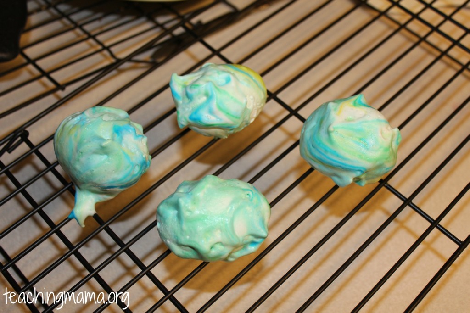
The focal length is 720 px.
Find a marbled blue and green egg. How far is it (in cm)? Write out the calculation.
Pixel: (100, 155)
Edges: (82, 226), (110, 108)
Apparent span = sqrt((110 - 82)^2 + (226 - 108)^2) = 121 px
True span: about 7.0 cm
Depth = focal length * true span / apparent span = 720 * 7.0 / 121 = 41.7 cm
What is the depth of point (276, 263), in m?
0.454
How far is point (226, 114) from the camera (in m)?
0.427
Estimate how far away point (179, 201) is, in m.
0.391
